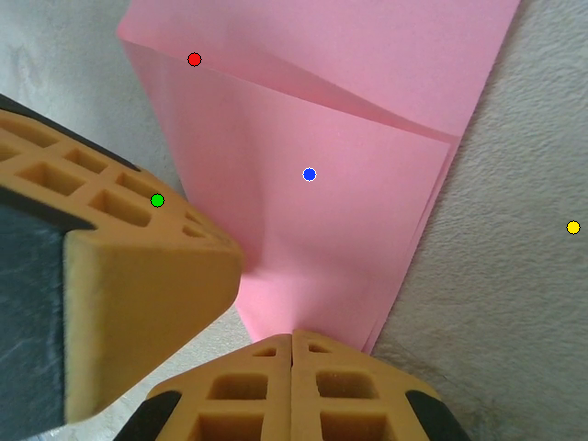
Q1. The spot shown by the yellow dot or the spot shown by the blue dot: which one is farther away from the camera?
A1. As for the spot shown by the yellow dot and the spot shown by the blue dot, the farther away is the spot shown by the blue dot.

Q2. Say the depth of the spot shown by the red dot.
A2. In this image, the depth of the spot shown by the red dot is roughly 9.7 cm.

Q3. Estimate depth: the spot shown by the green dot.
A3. Measured from the camera, the spot shown by the green dot is 8.8 cm away.

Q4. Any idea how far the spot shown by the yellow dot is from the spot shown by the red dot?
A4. Straight-line distance, the spot shown by the yellow dot to the spot shown by the red dot: 9.2 cm.

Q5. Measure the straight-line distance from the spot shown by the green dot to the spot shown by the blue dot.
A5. The spot shown by the green dot and the spot shown by the blue dot are 3.7 cm apart.

